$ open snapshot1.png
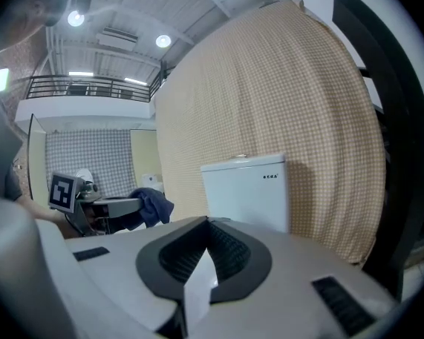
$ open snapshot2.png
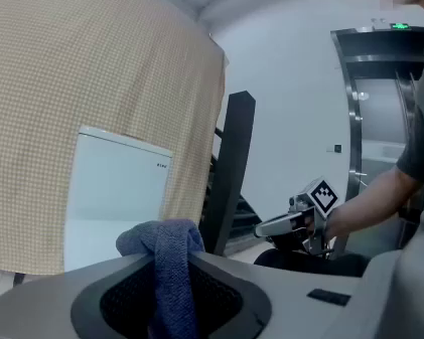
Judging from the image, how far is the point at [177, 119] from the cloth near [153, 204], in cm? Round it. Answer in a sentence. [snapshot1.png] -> The estimated distance from the cloth near [153, 204] to the point at [177, 119] is 91 centimetres.
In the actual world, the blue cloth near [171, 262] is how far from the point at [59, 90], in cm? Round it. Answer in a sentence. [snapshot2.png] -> distance from the blue cloth near [171, 262] to the point at [59, 90] is roughly 77 centimetres
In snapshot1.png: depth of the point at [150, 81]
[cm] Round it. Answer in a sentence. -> The camera sees the point at [150, 81] at a depth of 333 centimetres.
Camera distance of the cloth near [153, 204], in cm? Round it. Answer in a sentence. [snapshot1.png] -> The distance from the camera to the cloth near [153, 204] comes out to 21 centimetres.
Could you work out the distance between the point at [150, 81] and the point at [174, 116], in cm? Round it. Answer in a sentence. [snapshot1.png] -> The point at [150, 81] and the point at [174, 116] sit about 430 centimetres from each other.
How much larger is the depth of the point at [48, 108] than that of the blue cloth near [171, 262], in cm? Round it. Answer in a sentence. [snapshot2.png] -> Behind the blue cloth near [171, 262], at a greater camera distance, sits the point at [48, 108], by 27 centimetres.
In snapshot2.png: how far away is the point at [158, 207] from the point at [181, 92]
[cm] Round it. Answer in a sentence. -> The actual distance between the point at [181, 92] and the point at [158, 207] is close to 69 centimetres.
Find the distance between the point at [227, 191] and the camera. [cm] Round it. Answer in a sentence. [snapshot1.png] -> The distance from the camera to the point at [227, 191] comes out to 44 centimetres.
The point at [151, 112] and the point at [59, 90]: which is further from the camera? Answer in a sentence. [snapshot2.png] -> In terms of distance to the camera, between the point at [151, 112] and the point at [59, 90] the larger belongs to the point at [151, 112].
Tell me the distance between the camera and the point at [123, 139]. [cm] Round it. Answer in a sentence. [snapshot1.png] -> The distance from the camera to the point at [123, 139] is 214 centimetres.
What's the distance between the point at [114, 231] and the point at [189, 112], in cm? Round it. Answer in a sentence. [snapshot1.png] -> The actual distance between the point at [114, 231] and the point at [189, 112] is close to 87 centimetres.
